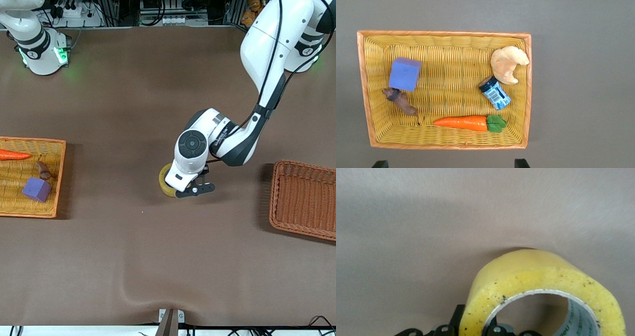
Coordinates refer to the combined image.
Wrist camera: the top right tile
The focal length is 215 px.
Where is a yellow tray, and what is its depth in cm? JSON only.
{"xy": [366, 84], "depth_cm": 49.6}
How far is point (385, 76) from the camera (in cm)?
54.8
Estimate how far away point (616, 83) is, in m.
0.571
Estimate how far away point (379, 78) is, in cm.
53.1
